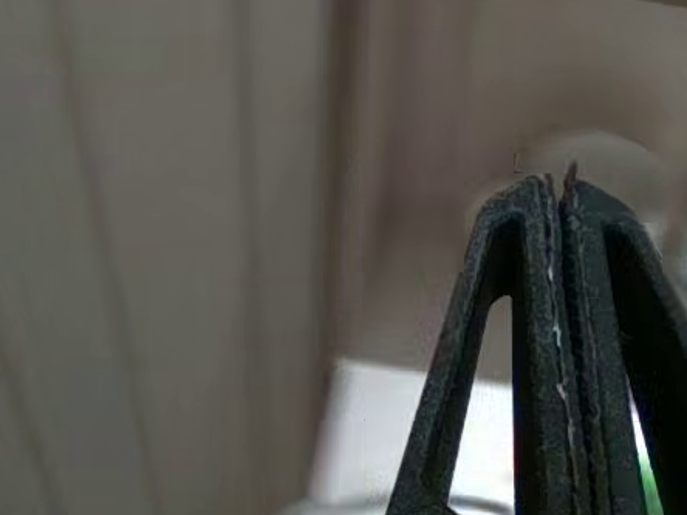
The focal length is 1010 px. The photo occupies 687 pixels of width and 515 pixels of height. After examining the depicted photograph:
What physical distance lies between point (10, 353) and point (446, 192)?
0.503 metres

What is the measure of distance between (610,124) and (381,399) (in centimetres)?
24.1

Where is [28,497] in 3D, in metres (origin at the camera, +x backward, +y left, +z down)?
(-1.247, 0.369, 0.285)

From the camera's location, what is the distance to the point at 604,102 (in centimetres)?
65.3

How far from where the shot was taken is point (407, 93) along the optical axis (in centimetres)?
66.2

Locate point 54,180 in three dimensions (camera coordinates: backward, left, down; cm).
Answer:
(-81.2, 22.1, -6.1)

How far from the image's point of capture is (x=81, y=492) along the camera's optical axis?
121.9 centimetres

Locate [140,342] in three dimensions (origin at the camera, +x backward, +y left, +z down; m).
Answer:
(-0.956, 0.183, 0.077)

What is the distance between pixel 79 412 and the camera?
3.525 ft

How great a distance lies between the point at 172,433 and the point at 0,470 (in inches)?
10.19

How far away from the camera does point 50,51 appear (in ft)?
2.359

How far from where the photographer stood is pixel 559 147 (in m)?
0.669

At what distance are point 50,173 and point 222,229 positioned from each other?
0.451ft

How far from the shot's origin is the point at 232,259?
84.2 cm

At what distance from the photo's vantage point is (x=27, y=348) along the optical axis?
0.999 meters

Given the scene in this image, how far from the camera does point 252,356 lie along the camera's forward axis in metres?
0.941

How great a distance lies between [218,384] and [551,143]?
455 millimetres
